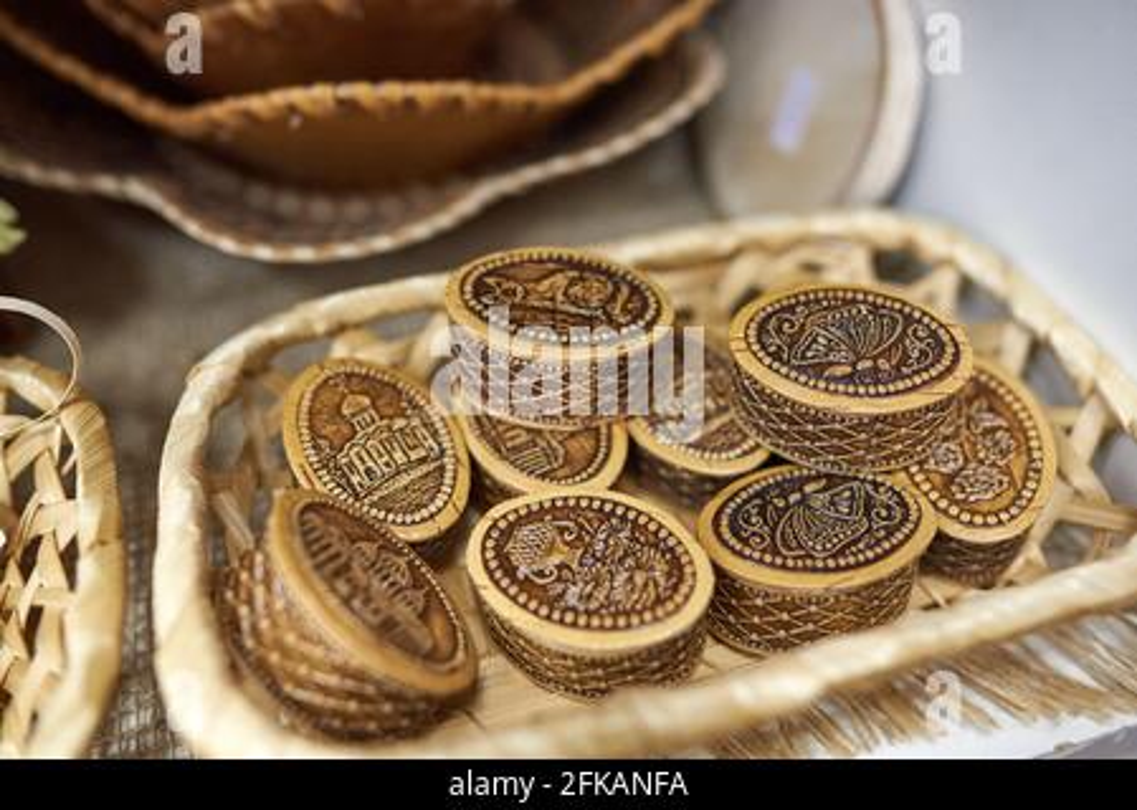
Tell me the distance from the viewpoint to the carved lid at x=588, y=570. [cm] 46.5 cm
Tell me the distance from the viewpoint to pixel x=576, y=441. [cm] 51.8 cm
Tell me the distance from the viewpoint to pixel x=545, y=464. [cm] 51.1 cm
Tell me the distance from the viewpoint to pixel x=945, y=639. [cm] 43.7 cm
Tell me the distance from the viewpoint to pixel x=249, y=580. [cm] 43.9 cm
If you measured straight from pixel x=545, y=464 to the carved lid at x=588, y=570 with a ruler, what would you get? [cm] 5.5 cm
